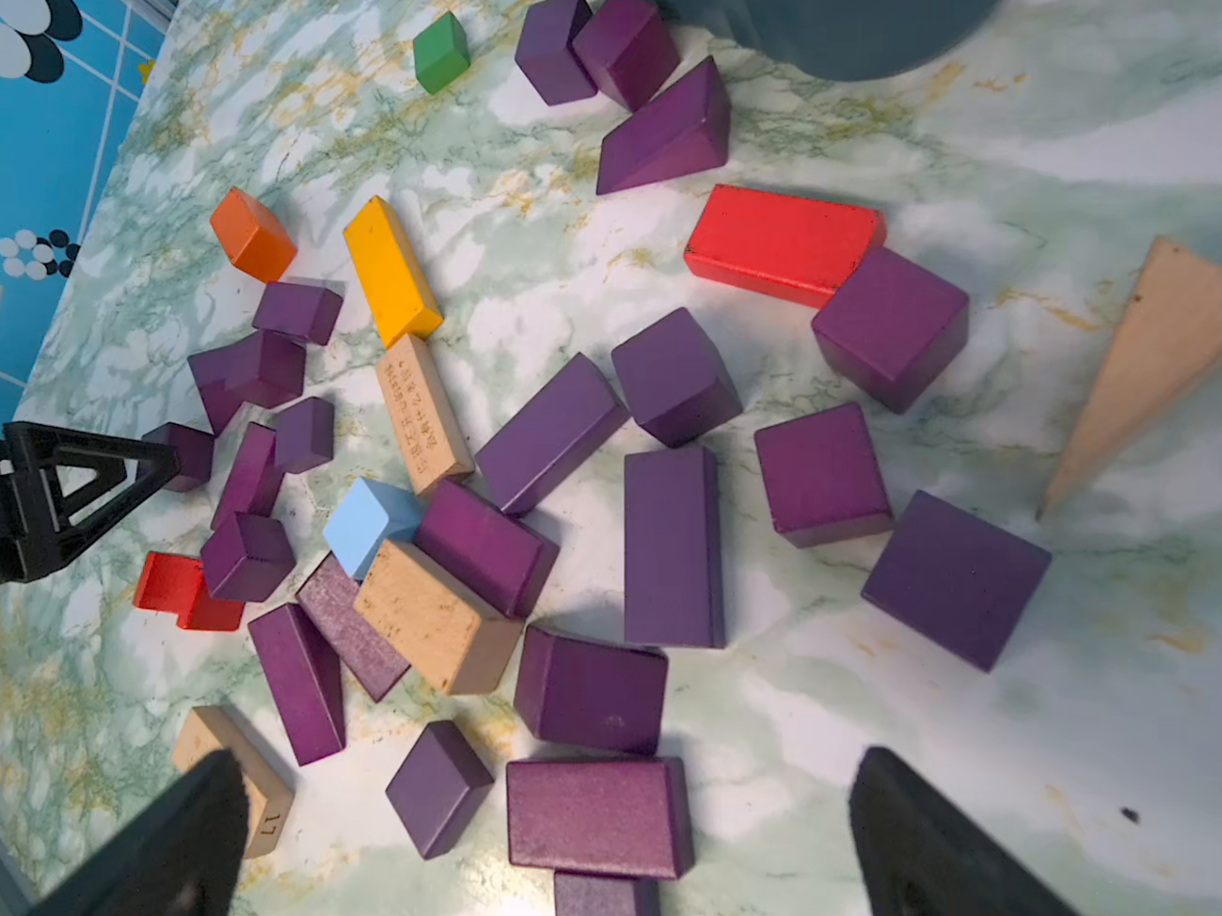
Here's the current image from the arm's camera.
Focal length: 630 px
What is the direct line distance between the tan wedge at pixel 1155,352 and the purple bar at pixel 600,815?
18.0cm

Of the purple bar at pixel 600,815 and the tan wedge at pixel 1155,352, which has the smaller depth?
The tan wedge

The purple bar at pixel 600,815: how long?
5.8cm

